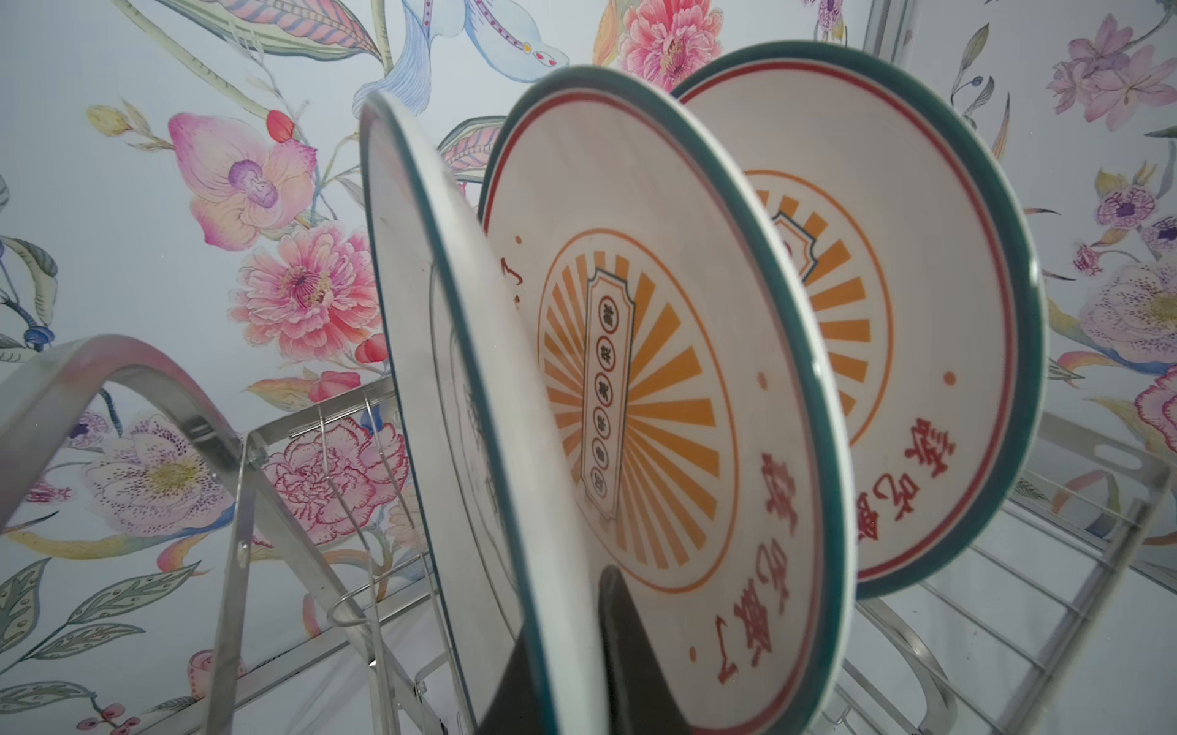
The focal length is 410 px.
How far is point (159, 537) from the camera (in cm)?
36.8
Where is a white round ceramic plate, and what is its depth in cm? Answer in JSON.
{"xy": [880, 187], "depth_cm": 12.4}
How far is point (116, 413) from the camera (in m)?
0.320
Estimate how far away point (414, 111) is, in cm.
34.1
